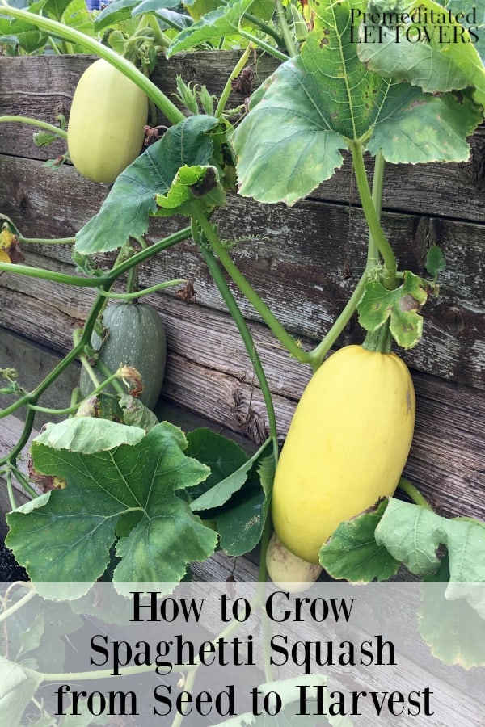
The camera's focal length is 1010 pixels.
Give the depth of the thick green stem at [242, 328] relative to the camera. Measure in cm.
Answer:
Looks like 117.7 cm.
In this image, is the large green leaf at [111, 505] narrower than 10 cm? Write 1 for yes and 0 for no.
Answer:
0
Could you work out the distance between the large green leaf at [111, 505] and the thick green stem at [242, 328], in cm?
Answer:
Approximately 25.1 cm.
